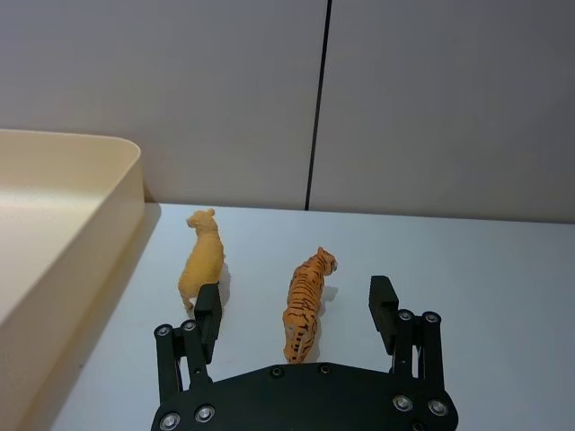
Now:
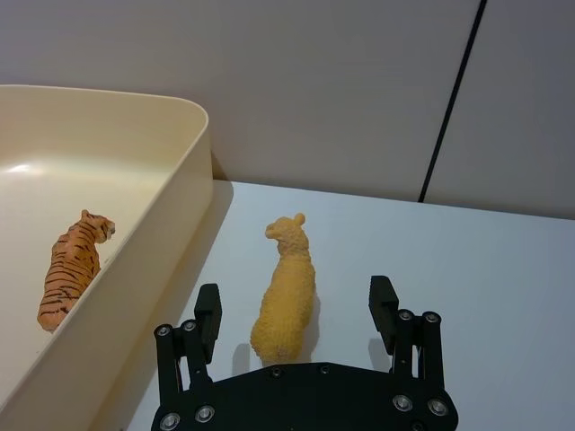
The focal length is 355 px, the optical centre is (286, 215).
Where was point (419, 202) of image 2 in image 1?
[305, 210]
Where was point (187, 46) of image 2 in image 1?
[122, 98]
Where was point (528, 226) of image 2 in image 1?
[380, 220]
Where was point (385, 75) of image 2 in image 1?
[268, 118]
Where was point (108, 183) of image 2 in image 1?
[49, 209]
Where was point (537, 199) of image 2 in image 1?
[384, 201]
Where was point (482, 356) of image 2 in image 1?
[345, 299]
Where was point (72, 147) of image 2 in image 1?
[14, 181]
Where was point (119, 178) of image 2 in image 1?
[60, 205]
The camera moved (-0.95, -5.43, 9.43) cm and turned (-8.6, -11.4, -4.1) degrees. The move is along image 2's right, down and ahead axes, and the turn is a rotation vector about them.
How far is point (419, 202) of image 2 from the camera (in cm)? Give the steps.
Same point in image 1: (305, 210)
Lens distortion: small
With the camera's turn undone = (305, 210) rotated by (8.6, 11.4, 4.1) degrees = (381, 159)
Shift in y = 159 - 202 = -43 px
Pixels from centre = 159 - 215 = -56 px
Depth = (focal length × move down - pixels from centre × move ahead) / shift = (355 × (-5.43) - (-56) × 9.43) / (-43) = (-1927.65 - (-528.08)) / (-43) = -1399.57 / (-43) = 32.5 cm
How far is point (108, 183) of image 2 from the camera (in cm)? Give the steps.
Same point in image 1: (49, 209)
Lens distortion: small
With the camera's turn undone = (49, 209) rotated by (8.6, 11.4, 4.1) degrees = (140, 145)
Shift in y = 145 - 183 = -38 px
Pixels from centre = 145 - 215 = -70 px
Depth = (focal length × move down - pixels from centre × move ahead) / shift = (355 × (-5.43) - (-70) × 9.43) / (-38) = (-1927.65 - (-660.1)) / (-38) = -1267.55 / (-38) = 33.4 cm
